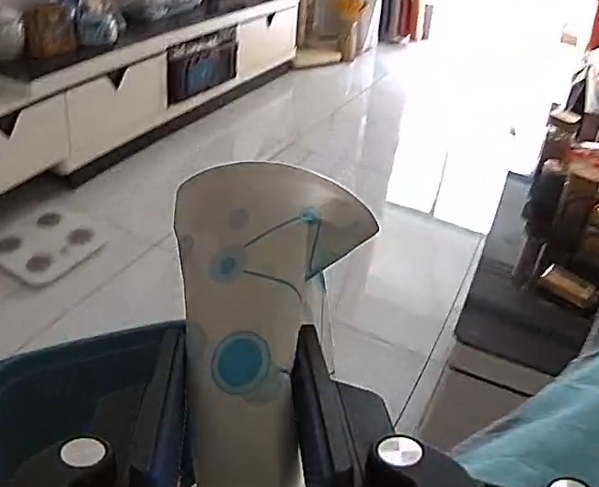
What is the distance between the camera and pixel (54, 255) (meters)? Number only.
1.41
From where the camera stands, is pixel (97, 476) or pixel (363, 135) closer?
pixel (97, 476)
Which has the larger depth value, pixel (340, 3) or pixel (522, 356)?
pixel (340, 3)
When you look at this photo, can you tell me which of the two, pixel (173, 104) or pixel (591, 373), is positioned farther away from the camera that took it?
pixel (173, 104)
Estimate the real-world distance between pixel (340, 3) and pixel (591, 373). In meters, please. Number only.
3.04
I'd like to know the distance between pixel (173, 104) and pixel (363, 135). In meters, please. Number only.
0.79
